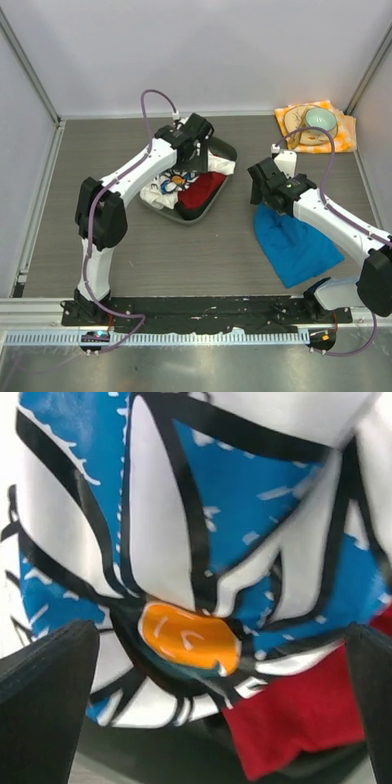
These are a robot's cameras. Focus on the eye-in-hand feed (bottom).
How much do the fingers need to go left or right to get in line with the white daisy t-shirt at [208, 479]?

left: 4mm

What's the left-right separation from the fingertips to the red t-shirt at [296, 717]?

right: 37mm

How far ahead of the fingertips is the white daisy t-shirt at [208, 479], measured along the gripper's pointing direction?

roughly 36mm

